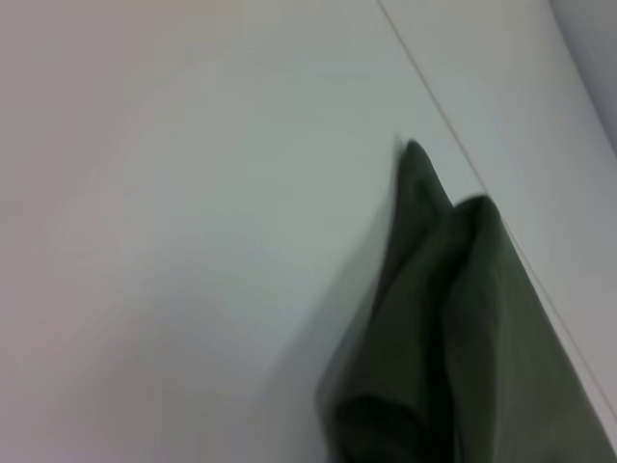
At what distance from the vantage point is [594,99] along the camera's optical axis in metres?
0.88

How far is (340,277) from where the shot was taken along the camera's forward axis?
23.2 cm

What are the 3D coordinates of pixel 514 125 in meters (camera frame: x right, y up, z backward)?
(0.181, 0.093, -0.504)

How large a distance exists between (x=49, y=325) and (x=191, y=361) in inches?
1.62

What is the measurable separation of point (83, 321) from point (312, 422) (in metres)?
0.09

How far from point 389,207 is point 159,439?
171 mm

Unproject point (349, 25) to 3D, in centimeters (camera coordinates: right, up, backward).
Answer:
(2.5, 11.0, -30.8)

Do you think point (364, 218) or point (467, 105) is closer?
point (364, 218)

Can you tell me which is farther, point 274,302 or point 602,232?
point 602,232

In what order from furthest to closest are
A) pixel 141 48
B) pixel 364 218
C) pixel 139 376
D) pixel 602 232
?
pixel 602 232 > pixel 364 218 > pixel 141 48 > pixel 139 376

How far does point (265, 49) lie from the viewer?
0.24 meters

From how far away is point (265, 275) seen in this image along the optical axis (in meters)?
0.20

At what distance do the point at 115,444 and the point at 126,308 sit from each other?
3.3cm

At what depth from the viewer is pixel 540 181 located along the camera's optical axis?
51.7 cm

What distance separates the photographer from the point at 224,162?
197mm

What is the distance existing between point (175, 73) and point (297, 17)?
96mm

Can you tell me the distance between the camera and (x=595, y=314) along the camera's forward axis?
0.53 meters

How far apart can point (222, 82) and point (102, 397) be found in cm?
11.8

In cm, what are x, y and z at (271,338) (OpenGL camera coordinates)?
(-1.0, -3.3, -19.0)

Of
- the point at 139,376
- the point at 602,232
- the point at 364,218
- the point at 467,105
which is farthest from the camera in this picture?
the point at 602,232

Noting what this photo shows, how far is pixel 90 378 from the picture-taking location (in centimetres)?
13.7

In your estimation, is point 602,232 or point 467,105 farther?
point 602,232

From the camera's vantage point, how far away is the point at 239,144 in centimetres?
20.7
